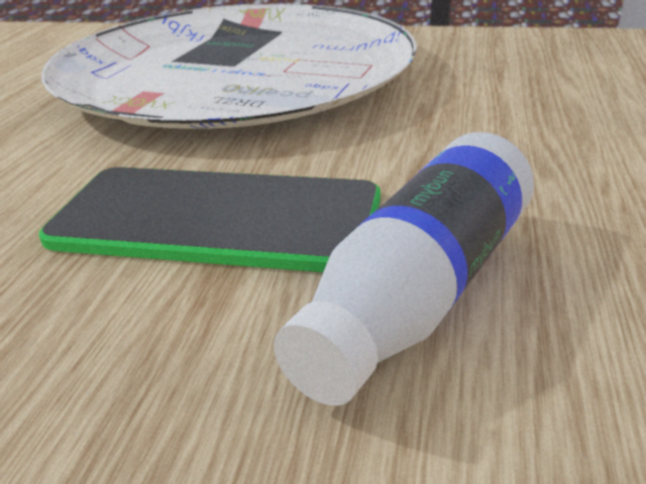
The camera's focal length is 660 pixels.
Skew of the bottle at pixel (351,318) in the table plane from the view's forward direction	35°
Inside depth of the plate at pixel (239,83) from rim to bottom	1.8 cm
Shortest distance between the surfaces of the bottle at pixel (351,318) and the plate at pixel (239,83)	10.1 cm
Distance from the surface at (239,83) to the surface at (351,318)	30.8 cm
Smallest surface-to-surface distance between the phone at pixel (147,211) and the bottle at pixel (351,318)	1.0 cm
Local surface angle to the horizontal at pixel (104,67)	21°
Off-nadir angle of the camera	57°
